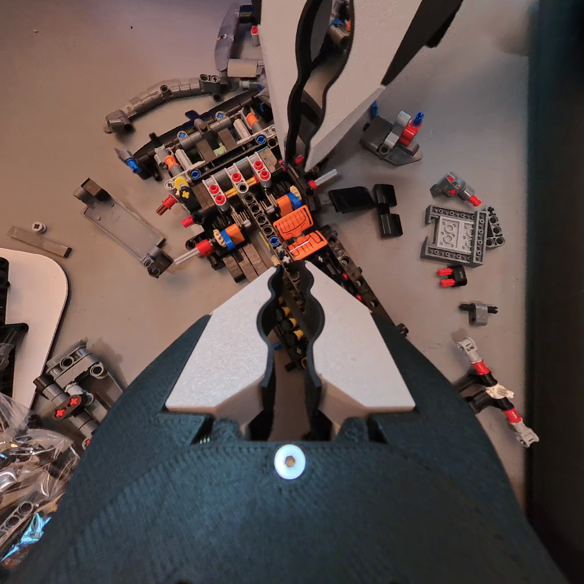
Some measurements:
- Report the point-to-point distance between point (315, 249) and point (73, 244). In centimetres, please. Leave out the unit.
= 18.3
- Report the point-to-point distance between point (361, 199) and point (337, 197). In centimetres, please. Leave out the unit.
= 2.0
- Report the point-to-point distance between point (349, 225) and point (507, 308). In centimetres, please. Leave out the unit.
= 12.8
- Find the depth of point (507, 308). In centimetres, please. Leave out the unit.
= 17.7
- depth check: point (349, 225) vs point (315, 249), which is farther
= point (349, 225)
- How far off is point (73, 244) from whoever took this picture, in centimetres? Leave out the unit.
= 18.6
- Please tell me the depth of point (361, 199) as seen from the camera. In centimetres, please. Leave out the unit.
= 18.2
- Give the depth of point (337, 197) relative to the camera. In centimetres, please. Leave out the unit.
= 17.5
